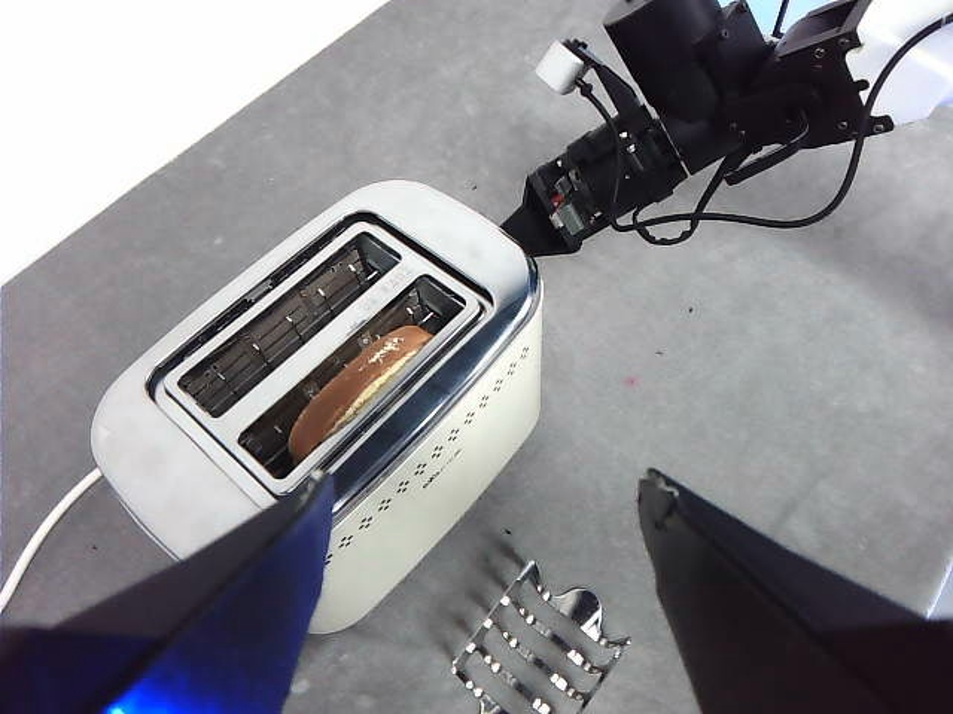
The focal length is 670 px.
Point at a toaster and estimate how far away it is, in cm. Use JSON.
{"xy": [194, 424], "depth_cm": 35.7}
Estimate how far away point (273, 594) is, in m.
0.100
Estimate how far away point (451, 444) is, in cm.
38.6
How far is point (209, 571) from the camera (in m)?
0.091
